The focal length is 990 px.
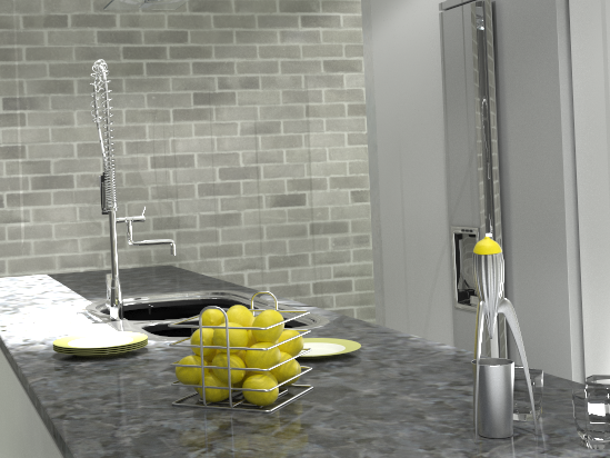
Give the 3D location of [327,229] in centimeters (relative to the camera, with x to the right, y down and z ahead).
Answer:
(13, 0, 590)

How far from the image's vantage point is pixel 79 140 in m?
5.31

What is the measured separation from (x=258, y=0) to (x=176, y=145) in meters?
0.98

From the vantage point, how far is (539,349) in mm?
3547

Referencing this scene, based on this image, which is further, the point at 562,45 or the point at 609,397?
the point at 562,45

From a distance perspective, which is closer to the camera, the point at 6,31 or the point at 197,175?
the point at 6,31

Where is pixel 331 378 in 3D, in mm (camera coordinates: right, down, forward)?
(49, 282, 1890)

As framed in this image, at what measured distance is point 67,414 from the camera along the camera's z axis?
1660 millimetres

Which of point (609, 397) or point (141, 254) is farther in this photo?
point (141, 254)

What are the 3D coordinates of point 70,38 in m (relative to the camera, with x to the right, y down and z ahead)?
(-1.28, -1.04, 5.27)

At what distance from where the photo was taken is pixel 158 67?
215 inches

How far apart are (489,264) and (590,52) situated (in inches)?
79.4

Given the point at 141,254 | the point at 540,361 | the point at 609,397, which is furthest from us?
the point at 141,254

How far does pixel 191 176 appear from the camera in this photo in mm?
5564

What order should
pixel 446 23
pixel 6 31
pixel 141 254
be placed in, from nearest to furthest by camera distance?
pixel 446 23
pixel 6 31
pixel 141 254

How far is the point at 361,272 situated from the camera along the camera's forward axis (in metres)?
5.99

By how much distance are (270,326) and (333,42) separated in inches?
174

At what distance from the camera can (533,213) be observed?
11.5ft

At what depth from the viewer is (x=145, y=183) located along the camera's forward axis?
17.9 feet

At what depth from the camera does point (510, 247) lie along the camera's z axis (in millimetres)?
3662

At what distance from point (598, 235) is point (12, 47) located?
3281 millimetres

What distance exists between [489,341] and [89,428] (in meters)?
2.46

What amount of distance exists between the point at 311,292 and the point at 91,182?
1.46m
